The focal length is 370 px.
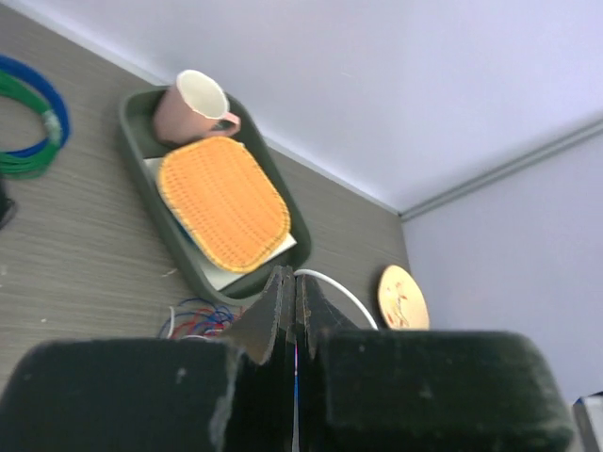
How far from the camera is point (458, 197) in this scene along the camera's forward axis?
101.4 cm

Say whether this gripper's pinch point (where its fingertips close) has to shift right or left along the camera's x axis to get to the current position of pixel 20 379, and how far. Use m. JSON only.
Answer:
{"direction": "left", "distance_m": 0.021}

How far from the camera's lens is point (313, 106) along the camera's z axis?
73.5 centimetres

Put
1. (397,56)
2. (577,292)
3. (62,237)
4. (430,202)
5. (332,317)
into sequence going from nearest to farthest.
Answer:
(332,317)
(62,237)
(397,56)
(577,292)
(430,202)

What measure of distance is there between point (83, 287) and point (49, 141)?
0.615 feet

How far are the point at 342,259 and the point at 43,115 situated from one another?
579 mm

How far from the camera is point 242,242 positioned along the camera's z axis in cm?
54.2

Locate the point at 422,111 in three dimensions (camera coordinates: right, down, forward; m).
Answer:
(0.249, -0.242, 0.765)

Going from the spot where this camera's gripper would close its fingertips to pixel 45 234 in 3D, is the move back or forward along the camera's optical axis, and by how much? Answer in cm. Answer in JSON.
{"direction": "forward", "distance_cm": 27.7}

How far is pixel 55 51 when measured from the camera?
522mm

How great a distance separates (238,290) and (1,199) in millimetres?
316

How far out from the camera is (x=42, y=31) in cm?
52.0

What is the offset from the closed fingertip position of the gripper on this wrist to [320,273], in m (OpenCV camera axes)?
(0.040, 0.072, 0.584)

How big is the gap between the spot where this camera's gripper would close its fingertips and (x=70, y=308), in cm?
38.1

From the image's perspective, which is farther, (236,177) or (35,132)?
(236,177)

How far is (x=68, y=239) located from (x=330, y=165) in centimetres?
59.6

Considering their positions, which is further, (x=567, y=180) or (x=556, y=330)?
(x=567, y=180)

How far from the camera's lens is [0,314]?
37.2 centimetres

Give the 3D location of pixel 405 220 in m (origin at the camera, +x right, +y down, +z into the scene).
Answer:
(0.312, -0.022, 1.118)

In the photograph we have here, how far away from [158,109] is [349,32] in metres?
0.329

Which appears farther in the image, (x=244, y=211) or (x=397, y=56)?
(x=397, y=56)

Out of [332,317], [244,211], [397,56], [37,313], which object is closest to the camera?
[332,317]

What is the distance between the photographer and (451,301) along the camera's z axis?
0.950m

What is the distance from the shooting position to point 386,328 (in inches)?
32.29

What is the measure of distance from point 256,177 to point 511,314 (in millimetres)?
662

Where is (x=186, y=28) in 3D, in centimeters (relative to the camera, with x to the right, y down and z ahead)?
(-18.3, -31.4, 57.7)

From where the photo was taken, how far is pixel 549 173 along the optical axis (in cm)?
86.6
